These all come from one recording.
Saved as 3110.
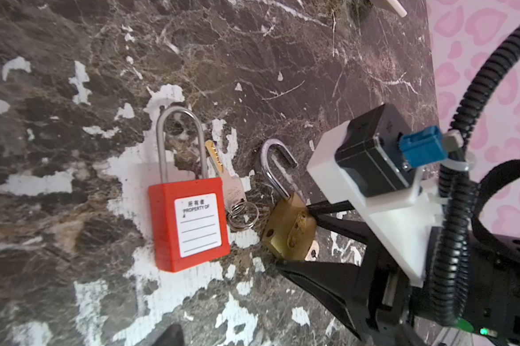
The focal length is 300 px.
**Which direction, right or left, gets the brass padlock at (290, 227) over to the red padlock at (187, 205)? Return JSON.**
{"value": "left"}

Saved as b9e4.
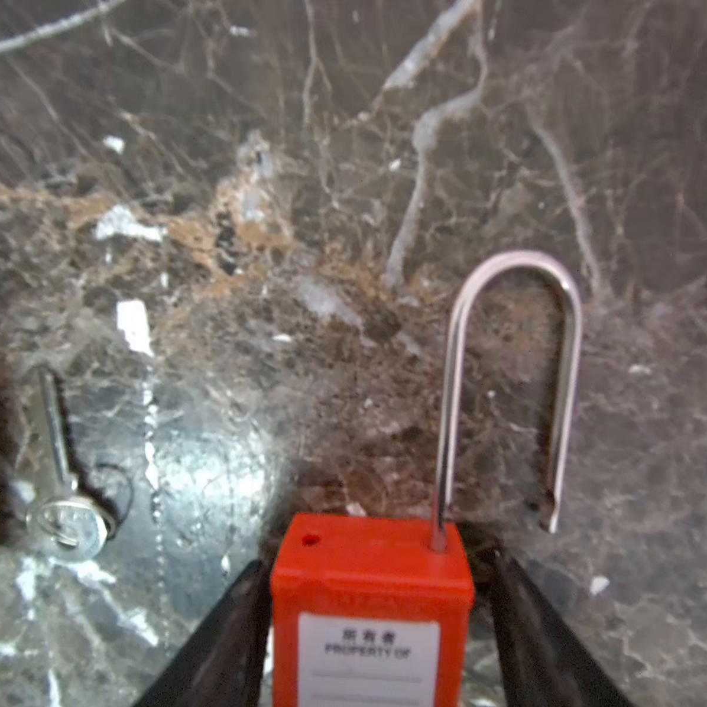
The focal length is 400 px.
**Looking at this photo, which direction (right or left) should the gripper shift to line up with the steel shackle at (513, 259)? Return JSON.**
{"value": "right"}

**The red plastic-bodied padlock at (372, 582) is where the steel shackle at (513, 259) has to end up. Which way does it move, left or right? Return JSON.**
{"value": "left"}

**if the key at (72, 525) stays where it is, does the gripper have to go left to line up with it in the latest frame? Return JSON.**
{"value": true}

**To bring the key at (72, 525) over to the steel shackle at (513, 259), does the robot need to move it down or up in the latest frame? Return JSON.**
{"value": "up"}

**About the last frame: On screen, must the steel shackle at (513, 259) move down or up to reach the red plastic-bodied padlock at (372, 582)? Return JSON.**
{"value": "down"}

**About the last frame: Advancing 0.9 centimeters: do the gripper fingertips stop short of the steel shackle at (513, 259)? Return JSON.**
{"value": true}

